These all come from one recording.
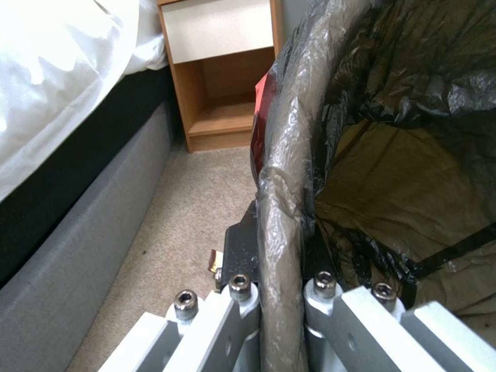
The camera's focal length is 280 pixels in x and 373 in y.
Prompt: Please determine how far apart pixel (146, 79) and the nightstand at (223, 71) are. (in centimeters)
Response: roughly 43.3 cm

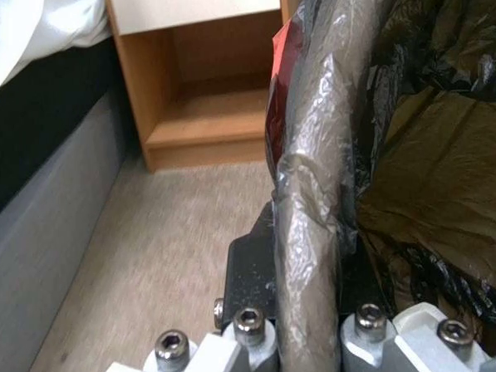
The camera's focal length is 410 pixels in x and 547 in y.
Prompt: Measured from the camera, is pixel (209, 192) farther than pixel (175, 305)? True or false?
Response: true

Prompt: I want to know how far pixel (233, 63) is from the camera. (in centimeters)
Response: roughly 118.8 cm

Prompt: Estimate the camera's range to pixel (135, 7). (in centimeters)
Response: roughly 87.5 cm

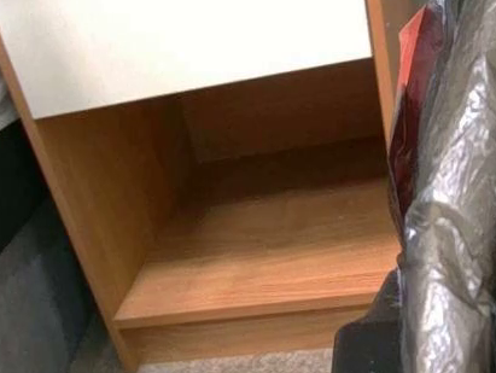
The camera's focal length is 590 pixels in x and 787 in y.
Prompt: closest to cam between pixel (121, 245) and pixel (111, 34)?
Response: pixel (111, 34)

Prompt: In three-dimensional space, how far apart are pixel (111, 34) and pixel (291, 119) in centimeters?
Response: roughly 35.8 cm

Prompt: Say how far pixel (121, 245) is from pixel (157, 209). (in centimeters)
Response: roughly 8.8 cm

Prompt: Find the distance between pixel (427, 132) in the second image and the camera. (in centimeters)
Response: roughly 21.3 cm

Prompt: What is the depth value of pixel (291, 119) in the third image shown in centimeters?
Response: roughly 91.1 cm

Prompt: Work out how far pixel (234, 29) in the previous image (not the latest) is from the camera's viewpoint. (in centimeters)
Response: roughly 114.2 cm

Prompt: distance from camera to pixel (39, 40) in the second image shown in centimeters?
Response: roughly 70.1 cm

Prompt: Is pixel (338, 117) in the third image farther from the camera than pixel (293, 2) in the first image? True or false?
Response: false

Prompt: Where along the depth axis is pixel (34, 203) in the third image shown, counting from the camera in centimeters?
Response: roughly 73.4 cm

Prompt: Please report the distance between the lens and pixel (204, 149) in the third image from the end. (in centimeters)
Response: roughly 111.8 cm

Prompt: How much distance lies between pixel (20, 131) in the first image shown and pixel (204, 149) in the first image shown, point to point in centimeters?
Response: roughly 68.0 cm

